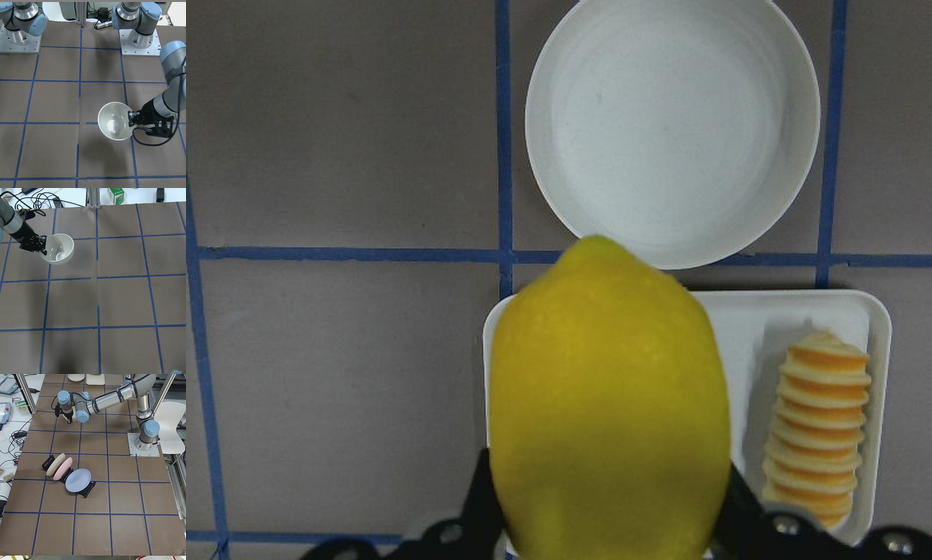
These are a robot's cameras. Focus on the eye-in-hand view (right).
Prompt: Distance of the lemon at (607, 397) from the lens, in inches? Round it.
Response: 5 inches

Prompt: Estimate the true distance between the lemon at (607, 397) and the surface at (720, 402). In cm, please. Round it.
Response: 3 centimeters

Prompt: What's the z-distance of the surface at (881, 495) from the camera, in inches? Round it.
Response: 17 inches

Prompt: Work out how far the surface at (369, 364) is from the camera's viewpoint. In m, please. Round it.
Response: 0.42 meters

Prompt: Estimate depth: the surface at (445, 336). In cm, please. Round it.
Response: 42 centimeters

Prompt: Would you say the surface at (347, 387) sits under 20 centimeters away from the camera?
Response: No

